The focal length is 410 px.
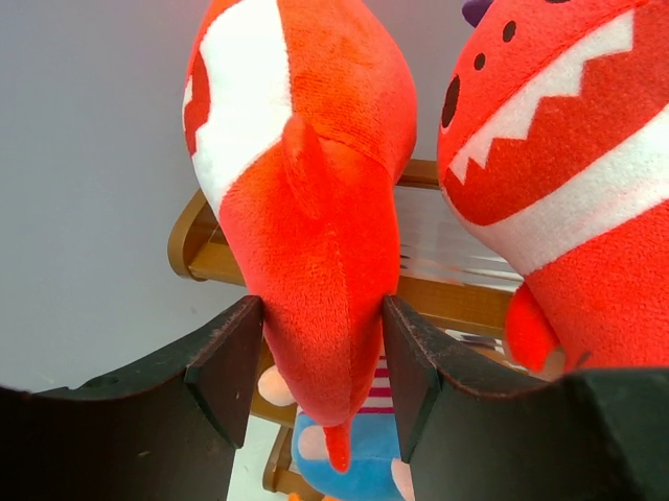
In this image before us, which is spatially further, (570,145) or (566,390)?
(570,145)

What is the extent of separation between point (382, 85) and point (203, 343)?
99mm

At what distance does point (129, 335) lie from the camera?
40.7cm

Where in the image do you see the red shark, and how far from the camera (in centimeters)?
(315, 177), 12.3 centimeters

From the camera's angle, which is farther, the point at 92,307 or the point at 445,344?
the point at 92,307

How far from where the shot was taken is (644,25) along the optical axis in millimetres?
109

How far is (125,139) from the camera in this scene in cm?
26.7

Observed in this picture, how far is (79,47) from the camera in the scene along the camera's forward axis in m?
0.223

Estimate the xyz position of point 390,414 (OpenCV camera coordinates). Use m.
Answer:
(0.029, 0.088, 0.225)

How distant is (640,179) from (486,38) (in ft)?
0.241

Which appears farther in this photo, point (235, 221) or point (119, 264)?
point (119, 264)

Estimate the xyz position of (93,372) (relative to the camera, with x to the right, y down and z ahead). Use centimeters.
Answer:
(-26.0, 12.3, 43.1)

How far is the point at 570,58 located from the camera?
0.119 metres

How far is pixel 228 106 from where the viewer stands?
0.130 m

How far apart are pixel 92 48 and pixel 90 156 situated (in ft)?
0.231

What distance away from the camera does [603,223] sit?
0.390 ft

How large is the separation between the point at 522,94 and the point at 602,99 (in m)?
0.023

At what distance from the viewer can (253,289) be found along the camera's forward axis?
5.60 inches
